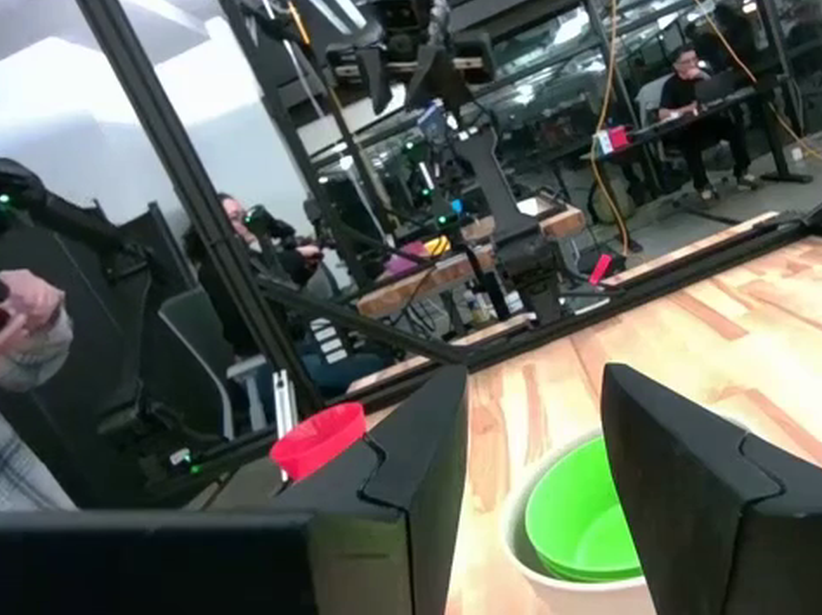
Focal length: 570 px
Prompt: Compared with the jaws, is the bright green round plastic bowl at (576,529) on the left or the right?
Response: Right.

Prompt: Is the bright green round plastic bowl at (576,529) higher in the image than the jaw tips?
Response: No.

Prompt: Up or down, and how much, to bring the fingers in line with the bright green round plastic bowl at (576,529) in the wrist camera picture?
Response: 0.188 m down.

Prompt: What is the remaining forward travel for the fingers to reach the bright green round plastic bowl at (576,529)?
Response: 0.169 m.

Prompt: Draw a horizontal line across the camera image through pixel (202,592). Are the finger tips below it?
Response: No.

